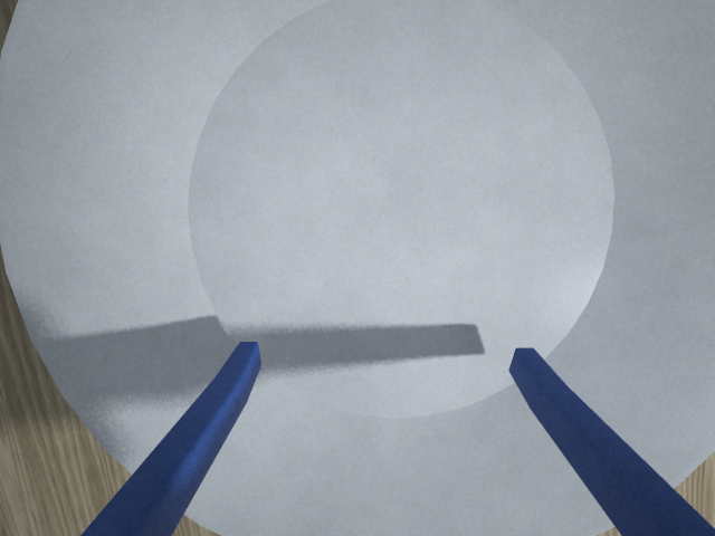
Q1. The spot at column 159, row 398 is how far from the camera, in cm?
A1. 11.3 centimetres

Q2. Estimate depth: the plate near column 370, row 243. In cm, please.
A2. 11.2 centimetres

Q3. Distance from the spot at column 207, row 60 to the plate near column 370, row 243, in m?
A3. 0.081 metres

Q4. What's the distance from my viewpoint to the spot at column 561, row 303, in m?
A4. 0.113 metres

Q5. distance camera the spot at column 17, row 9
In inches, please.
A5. 3.6 inches

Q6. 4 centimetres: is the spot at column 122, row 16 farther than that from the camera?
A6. yes

